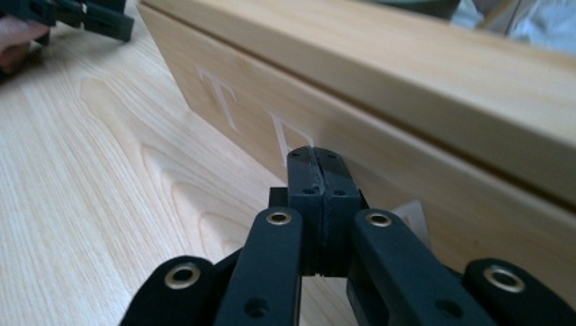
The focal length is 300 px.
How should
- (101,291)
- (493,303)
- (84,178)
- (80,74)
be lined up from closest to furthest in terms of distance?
(493,303), (101,291), (84,178), (80,74)

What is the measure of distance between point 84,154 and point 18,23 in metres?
0.158

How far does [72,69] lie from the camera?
0.278 meters

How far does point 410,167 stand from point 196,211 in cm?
11.6

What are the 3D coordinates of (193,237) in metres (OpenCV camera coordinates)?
(-0.047, 0.037, 0.147)

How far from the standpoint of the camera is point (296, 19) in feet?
0.269

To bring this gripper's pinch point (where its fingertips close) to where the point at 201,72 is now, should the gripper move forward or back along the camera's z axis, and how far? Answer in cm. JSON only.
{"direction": "forward", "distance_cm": 3.5}

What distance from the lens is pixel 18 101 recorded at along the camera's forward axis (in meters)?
0.258

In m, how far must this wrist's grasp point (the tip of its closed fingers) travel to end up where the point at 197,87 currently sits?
0.096

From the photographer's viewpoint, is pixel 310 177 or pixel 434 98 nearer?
pixel 434 98

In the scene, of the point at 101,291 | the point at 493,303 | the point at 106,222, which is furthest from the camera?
the point at 106,222

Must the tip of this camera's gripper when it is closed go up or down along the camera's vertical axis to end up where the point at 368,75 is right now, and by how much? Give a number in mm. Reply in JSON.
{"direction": "up", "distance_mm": 27}

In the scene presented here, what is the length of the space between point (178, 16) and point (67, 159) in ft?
0.453

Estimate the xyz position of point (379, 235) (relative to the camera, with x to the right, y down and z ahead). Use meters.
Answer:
(0.021, 0.016, 0.066)

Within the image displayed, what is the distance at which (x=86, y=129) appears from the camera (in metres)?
0.216

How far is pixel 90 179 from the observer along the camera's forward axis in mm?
183

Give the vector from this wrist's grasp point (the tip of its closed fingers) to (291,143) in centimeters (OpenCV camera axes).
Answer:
(-0.7, -1.5, 0.9)

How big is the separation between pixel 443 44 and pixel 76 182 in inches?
8.18

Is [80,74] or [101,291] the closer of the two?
[101,291]

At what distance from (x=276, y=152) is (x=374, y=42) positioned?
0.078 metres

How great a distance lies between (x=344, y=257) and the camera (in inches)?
3.21

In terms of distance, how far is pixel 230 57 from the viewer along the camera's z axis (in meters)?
0.113

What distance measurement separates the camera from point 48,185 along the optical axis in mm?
186

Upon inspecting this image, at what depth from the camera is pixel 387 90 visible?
0.066 metres

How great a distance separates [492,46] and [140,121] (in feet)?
0.695

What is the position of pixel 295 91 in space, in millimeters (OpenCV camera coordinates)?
(3, -23, 94)

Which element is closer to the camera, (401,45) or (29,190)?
(401,45)
